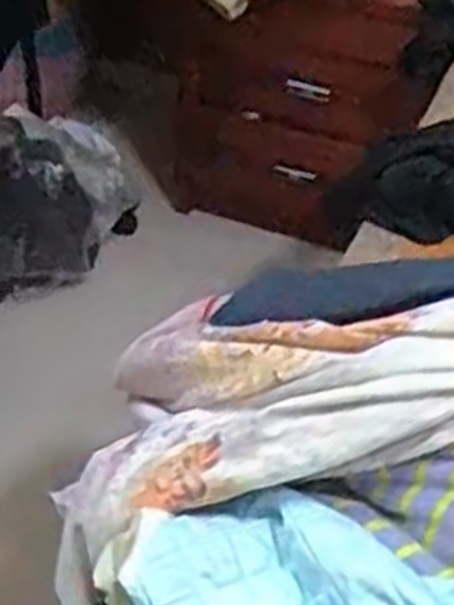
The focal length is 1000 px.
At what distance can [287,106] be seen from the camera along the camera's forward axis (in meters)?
1.688

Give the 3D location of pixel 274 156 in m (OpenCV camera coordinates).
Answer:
(0.078, -0.245, 1.755)

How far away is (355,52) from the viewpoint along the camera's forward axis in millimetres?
1596

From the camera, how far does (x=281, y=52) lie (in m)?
1.625

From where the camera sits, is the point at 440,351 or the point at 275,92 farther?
the point at 275,92

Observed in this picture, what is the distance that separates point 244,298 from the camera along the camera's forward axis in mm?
852

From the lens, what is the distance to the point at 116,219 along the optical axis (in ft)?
5.405

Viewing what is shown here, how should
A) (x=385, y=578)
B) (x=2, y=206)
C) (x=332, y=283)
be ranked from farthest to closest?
(x=2, y=206) → (x=332, y=283) → (x=385, y=578)

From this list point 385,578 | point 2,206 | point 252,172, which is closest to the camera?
point 385,578

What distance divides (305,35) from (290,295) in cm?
86.6

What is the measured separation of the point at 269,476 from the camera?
701mm

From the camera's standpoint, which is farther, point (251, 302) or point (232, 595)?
point (251, 302)

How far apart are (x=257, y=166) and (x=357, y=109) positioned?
0.211m

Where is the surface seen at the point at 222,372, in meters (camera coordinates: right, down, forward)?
(-0.004, 0.055, 0.785)

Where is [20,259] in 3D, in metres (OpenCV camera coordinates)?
(-0.335, -0.068, 1.630)

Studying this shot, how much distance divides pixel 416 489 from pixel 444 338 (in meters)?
0.107

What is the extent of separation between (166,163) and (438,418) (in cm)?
124.1

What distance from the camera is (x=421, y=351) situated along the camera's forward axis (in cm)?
67.9

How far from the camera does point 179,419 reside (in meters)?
0.805

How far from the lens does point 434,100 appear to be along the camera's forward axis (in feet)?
4.839

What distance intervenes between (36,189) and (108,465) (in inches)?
33.13

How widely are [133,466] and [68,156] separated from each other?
89.4cm

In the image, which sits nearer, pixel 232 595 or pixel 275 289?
pixel 232 595
